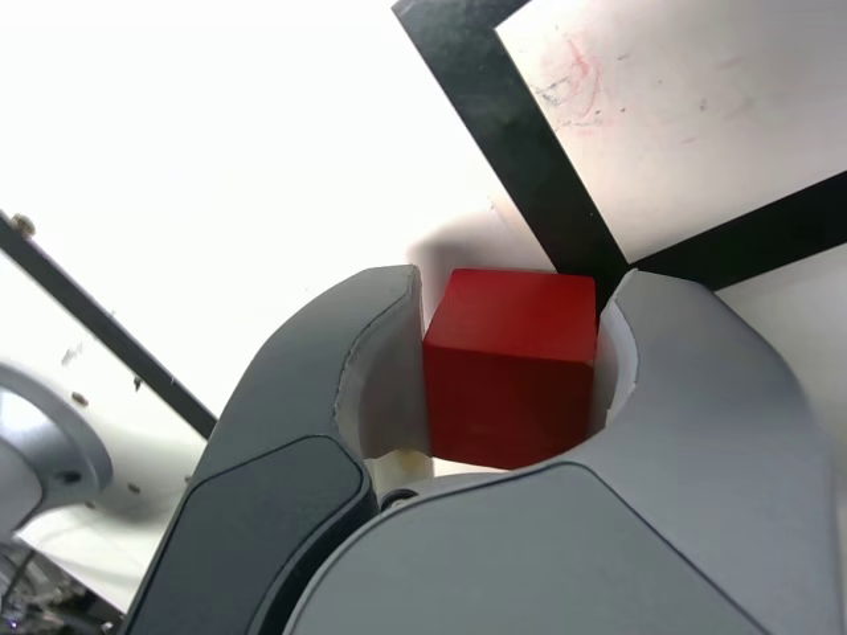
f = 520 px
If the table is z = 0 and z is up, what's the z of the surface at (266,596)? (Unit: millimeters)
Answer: 113 mm
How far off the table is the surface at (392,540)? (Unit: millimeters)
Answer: 106 mm
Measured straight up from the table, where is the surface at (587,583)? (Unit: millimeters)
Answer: 106 mm
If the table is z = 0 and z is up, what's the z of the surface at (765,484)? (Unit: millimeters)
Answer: 90 mm
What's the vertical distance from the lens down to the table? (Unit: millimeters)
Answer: 136 mm
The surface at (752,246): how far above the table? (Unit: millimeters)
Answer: 0 mm
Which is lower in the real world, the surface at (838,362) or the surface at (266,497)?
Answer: the surface at (838,362)
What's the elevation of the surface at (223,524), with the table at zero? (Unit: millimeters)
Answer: 106 mm
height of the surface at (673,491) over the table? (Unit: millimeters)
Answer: 93 mm
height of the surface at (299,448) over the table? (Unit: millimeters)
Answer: 93 mm
